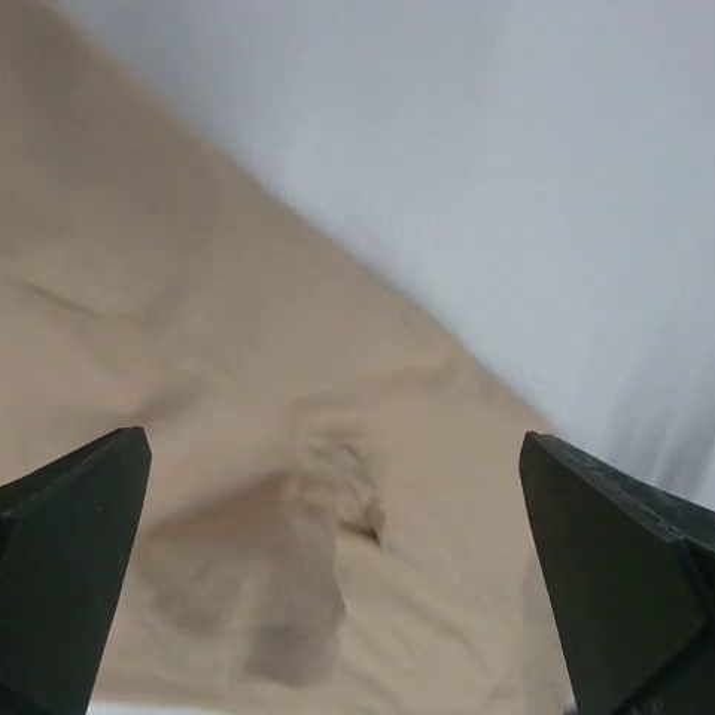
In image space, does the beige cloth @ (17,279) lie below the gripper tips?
No
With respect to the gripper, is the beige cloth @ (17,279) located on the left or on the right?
Left
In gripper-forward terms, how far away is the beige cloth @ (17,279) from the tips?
74 mm
